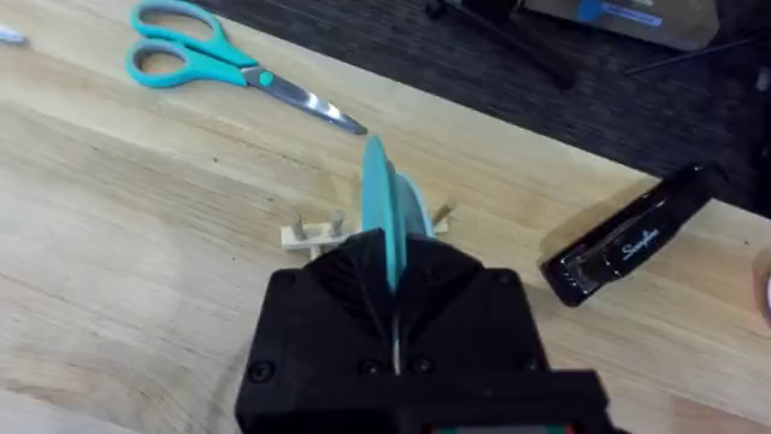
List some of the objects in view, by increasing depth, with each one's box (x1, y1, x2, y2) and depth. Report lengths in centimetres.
1. black stapler: [541, 164, 726, 307], 30.6 cm
2. teal scissors: [126, 0, 367, 135], 35.9 cm

